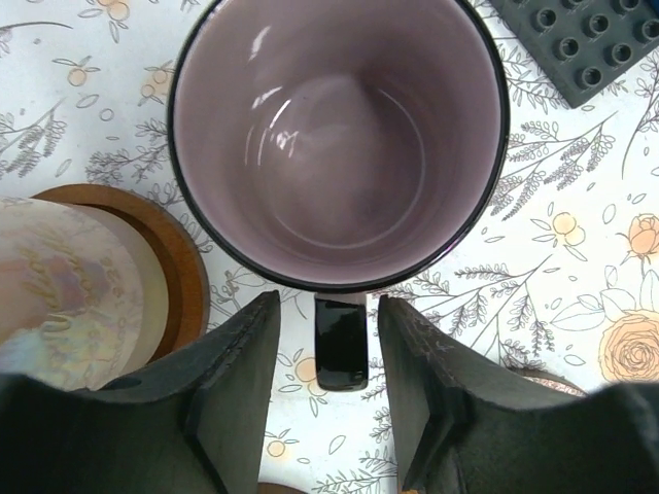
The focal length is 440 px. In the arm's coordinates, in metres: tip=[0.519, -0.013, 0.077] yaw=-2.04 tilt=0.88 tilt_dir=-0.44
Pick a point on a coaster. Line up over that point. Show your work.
Coaster: pixel (184, 262)
Where the gripper would land: (334, 292)
Error right in the image ≈ -0.068 m
Error up in the image ≈ 0.013 m
Image right, in the arm's axes = (cos(yaw), sin(yaw)) = (cos(-2.04), sin(-2.04)) = (-0.452, -0.892)
Image up, in the arm's axes = (-sin(yaw), cos(yaw)) = (0.892, -0.452)
Move = error right · image right + error up · image up = -0.068 · (-0.452, -0.892) + 0.013 · (0.892, -0.452) = (0.042, 0.055) m
Goal = tip + move = (0.519, -0.013) + (0.042, 0.055) = (0.561, 0.042) m
Length of the move = √(0.042² + 0.055²) = 0.069 m
Lined up to begin with (within 0.02 m)? 0.069 ≥ 0.02, so no
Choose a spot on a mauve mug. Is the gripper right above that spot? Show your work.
Mauve mug: pixel (339, 135)
Where the gripper would land: (334, 292)
Error right in the image ≈ 0.002 m
Error up in the image ≈ 0.068 m
Image right, in the arm's axes = (cos(yaw), sin(yaw)) = (cos(-2.04), sin(-2.04)) = (-0.452, -0.892)
Image up, in the arm's axes = (-sin(yaw), cos(yaw)) = (0.892, -0.452)
Move = error right · image right + error up · image up = 0.002 · (-0.452, -0.892) + 0.068 · (0.892, -0.452) = (0.060, -0.033) m
Goal = tip + move = (0.519, -0.013) + (0.060, -0.033) = (0.579, -0.046) m
Length of the move = √(0.060² + (-0.033)²) = 0.068 m
Lined up (within 0.02 m)? 0.068 ≥ 0.02, so no
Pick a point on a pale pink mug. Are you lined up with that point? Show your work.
Pale pink mug: pixel (30, 293)
Where the gripper would land: (334, 292)
Error right in the image ≈ -0.075 m
Error up in the image ≈ 0.007 m
Image right, in the arm's axes = (cos(yaw), sin(yaw)) = (cos(-2.04), sin(-2.04)) = (-0.452, -0.892)
Image up, in the arm's axes = (-sin(yaw), cos(yaw)) = (0.892, -0.452)
Move = error right · image right + error up · image up = -0.075 · (-0.452, -0.892) + 0.007 · (0.892, -0.452) = (0.040, 0.064) m
Goal = tip + move = (0.519, -0.013) + (0.040, 0.064) = (0.559, 0.051) m
Length of the move = √(0.040² + 0.064²) = 0.075 m
Lined up (within 0.02 m)? 0.075 ≥ 0.02, so no
